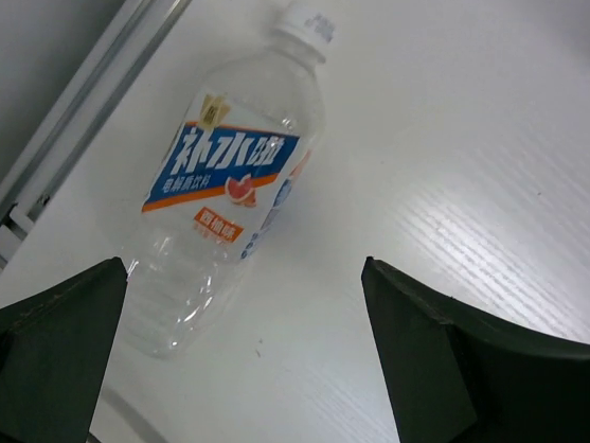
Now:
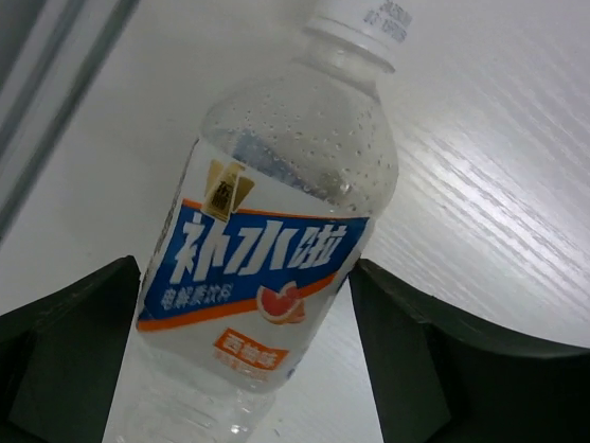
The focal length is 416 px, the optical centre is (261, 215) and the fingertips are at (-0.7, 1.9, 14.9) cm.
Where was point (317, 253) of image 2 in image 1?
[265, 155]
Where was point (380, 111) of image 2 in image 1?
[314, 82]
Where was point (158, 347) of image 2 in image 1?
[156, 221]
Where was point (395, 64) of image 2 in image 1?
[326, 56]
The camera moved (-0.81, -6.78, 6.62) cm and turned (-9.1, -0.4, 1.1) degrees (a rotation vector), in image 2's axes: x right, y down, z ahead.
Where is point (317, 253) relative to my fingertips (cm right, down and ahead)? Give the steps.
Match in image 1: (265, 155)
Lens distortion: small
With the camera's turn undone = (265, 155) rotated by (9.1, 0.4, -1.1) degrees = (266, 85)
Disparity in y = 85 - 253 = -168 px
Pixels from centre = 85 - 215 = -130 px
Depth = (focal length * move down - pixels from centre * move ahead) / disparity = (416 * (-6.78) - (-130) * 6.62) / (-168) = (-2820.48 - (-860.6)) / (-168) = -1959.88 / (-168) = 11.7 cm
Right of the camera = (x - centre x) * depth / focal length = (317 - 261) * 11.7 / 416 = 1.6 cm
Down from the camera = (y - centre y) * depth / focal length = (253 - 215) * 11.7 / 416 = 1.1 cm
From the fingertips = (right, down, depth) - fingertips = (1.6, 1.1, 11.7) - (-0.7, 1.9, 14.9) = (2.3, -0.8, -3.2) cm
Would closing now pinch that exact spot? no
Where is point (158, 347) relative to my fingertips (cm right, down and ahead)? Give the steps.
Match in image 1: (156, 221)
Lens distortion: small
With the camera's turn undone = (156, 221) rotated by (9.1, 0.4, -1.1) degrees = (158, 157)
Disparity in y = 157 - 347 = -190 px
Pixels from centre = 157 - 215 = -58 px
Depth = (focal length * move down - pixels from centre * move ahead) / disparity = (416 * (-6.78) - (-58) * 6.62) / (-190) = (-2820.48 - (-383.96)) / (-190) = -2436.52 / (-190) = 12.8 cm
Right of the camera = (x - centre x) * depth / focal length = (158 - 261) * 12.8 / 416 = -3.2 cm
Down from the camera = (y - centre y) * depth / focal length = (347 - 215) * 12.8 / 416 = 4.1 cm
From the fingertips = (right, down, depth) - fingertips = (-3.2, 4.1, 12.8) - (-0.7, 1.9, 14.9) = (-2.5, 2.2, -2.1) cm
Would closing now pinch that exact spot? maybe
